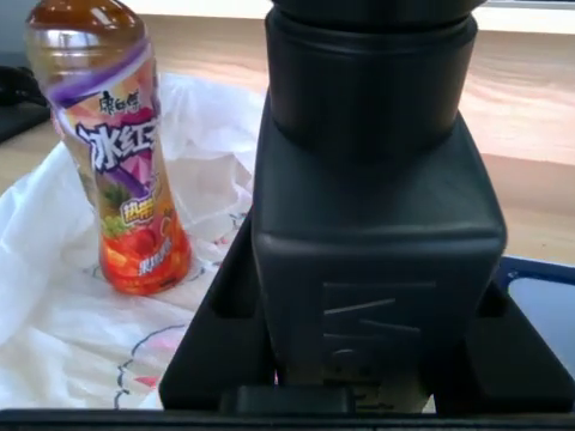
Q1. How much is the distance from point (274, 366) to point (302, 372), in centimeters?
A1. 0.6 cm

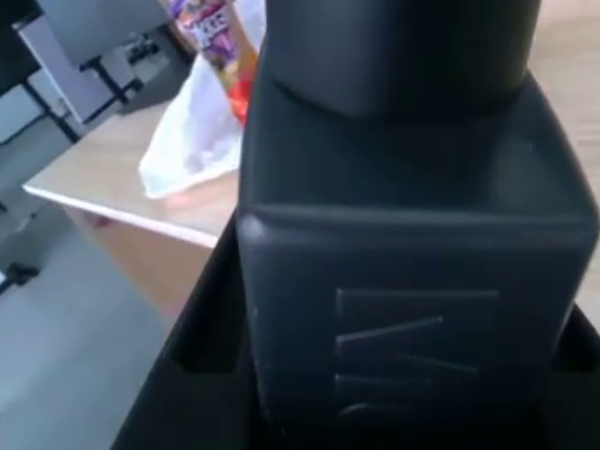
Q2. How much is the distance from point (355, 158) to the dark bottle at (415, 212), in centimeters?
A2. 0.9 cm

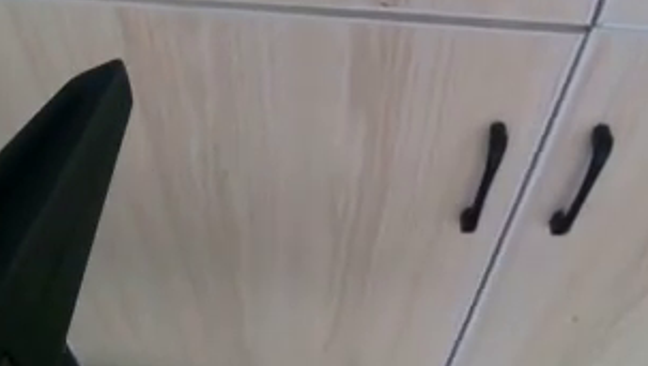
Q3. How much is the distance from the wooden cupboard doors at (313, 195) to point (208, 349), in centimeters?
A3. 39.3 cm

